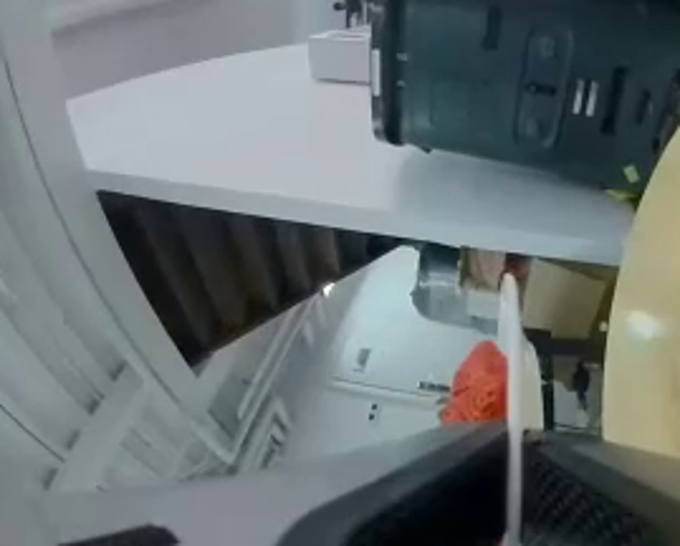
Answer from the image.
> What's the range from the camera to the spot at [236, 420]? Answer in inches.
115.2 inches.
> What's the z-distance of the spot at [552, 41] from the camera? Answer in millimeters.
714 millimeters.
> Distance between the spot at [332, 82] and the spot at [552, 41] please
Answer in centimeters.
159.7 centimeters.
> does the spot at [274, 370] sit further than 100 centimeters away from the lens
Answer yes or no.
Yes.
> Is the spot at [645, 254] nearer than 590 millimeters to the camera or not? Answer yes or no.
Yes.
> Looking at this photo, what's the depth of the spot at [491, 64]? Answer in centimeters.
81.4 centimeters.
